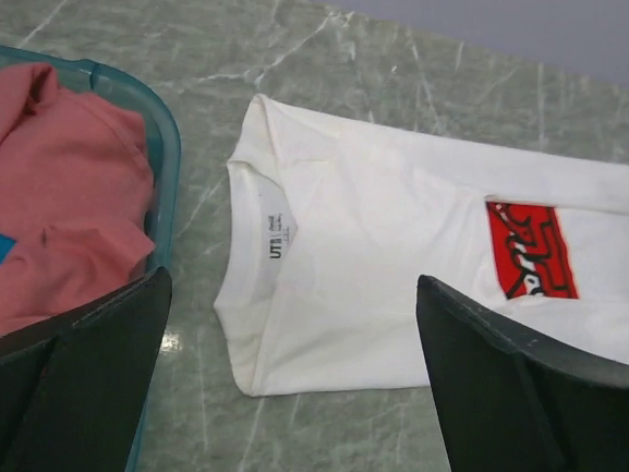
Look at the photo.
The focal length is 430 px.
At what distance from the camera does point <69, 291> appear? 9.9 in
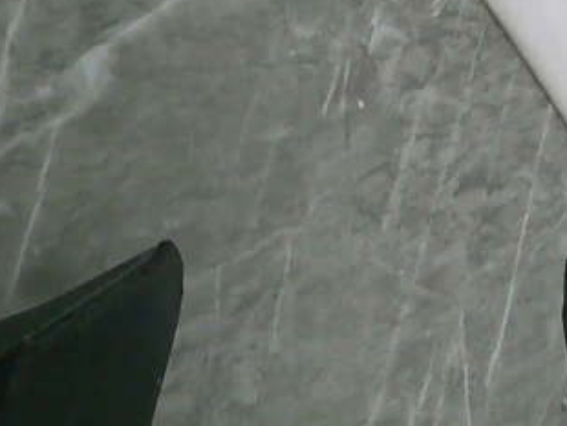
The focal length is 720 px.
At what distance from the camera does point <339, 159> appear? 12.5 in
